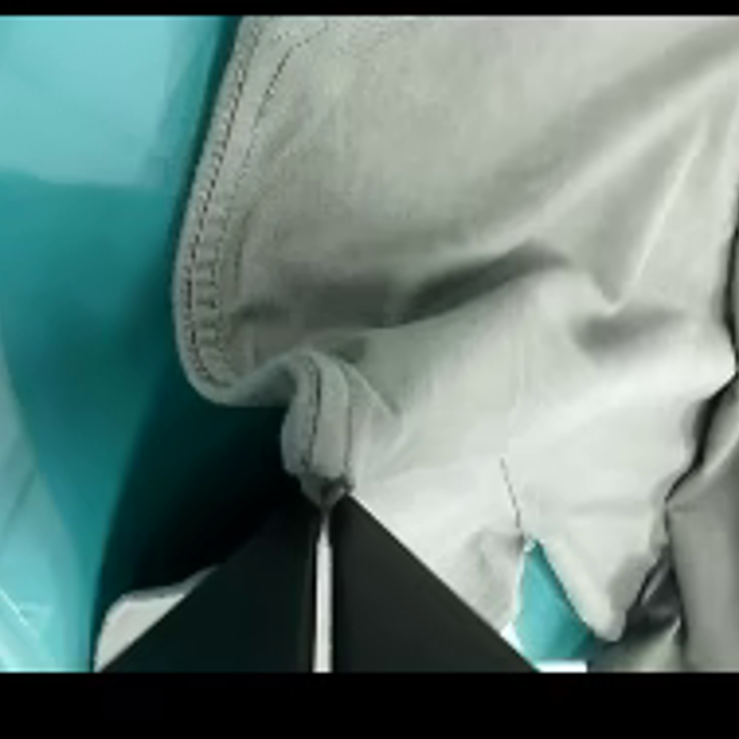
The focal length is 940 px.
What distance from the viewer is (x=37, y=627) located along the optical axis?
0.22 metres

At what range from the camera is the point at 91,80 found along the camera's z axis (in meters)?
0.18

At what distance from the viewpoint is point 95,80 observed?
17.7 centimetres

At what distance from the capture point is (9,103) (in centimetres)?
16.8

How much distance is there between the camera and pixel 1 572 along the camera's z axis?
0.21m

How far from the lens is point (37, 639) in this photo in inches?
8.60

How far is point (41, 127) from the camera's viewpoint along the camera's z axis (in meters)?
0.17
